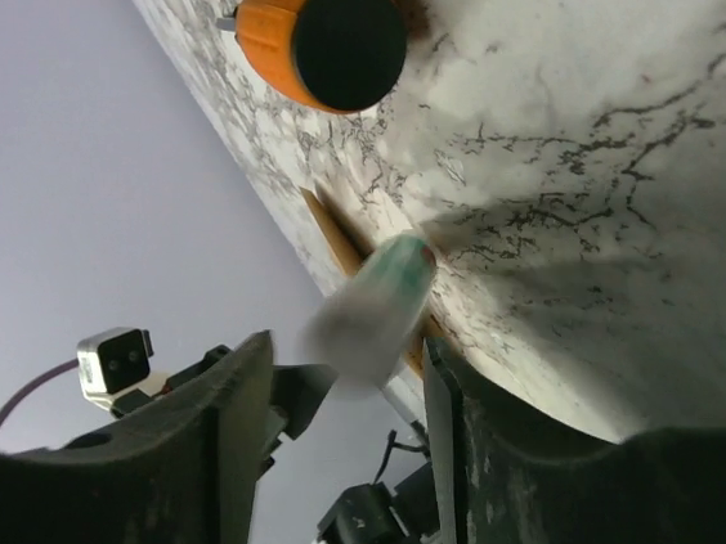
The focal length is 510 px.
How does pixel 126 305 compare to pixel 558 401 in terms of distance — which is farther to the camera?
pixel 126 305

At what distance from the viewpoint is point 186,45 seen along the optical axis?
426 mm

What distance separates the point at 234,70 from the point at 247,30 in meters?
0.208

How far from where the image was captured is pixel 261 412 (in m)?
0.120

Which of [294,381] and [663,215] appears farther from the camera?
[294,381]

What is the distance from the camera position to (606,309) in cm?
9.6

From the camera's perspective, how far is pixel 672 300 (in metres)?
0.078

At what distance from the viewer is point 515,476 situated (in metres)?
0.052

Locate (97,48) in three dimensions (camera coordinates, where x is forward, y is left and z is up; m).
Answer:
(0.688, 0.361, 0.304)

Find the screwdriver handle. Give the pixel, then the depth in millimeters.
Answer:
[322,37], 86 millimeters

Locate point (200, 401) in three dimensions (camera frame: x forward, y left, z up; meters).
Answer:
(0.093, 0.030, -0.024)

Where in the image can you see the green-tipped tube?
(366, 305)

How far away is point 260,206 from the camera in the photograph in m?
0.752

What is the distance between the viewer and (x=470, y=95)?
0.094m

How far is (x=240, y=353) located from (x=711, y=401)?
10.0 cm

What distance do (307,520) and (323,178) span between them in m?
0.731

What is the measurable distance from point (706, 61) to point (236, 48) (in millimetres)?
243

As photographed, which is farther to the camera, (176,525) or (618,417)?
(618,417)

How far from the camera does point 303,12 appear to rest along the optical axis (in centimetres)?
8.3
